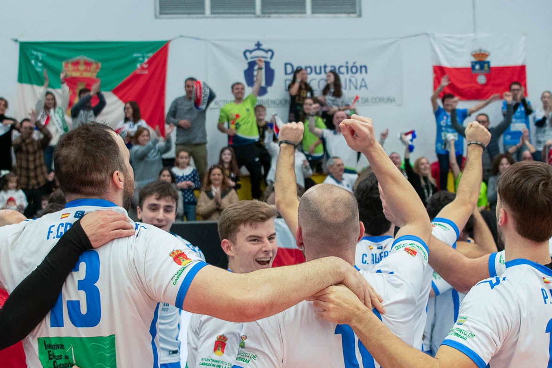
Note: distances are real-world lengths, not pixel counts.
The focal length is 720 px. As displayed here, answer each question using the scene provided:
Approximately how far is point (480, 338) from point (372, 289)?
0.39 metres

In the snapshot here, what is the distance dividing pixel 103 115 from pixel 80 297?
12495 mm

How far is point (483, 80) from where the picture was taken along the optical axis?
1500cm

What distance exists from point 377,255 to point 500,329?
5.92 feet

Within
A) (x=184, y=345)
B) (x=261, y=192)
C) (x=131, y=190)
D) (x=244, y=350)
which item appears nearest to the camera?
(x=244, y=350)

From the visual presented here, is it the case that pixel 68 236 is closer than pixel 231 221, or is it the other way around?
pixel 68 236

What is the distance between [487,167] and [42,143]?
7.99 metres

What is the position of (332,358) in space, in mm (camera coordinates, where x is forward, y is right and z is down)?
(2327, 186, 571)

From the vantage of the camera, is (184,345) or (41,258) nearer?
(41,258)

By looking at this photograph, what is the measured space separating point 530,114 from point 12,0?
1050 cm

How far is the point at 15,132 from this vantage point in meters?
13.5

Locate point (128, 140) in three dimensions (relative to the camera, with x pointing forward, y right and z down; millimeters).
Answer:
(13189, -2592, -762)

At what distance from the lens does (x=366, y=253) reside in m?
4.10

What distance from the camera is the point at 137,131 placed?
1315cm

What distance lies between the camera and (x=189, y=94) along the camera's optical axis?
45.4 feet

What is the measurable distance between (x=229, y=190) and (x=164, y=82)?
342 cm

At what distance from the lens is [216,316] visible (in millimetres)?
2251

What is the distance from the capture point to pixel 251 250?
354 cm

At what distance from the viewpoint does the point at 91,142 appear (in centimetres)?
263

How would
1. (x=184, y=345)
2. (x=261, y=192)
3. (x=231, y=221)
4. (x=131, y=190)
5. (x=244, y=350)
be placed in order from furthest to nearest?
(x=261, y=192), (x=184, y=345), (x=231, y=221), (x=131, y=190), (x=244, y=350)

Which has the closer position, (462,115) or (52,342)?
(52,342)

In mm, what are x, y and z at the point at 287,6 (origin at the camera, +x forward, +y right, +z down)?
(15130, 248, -3670)

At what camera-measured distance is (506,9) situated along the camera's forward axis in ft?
49.7
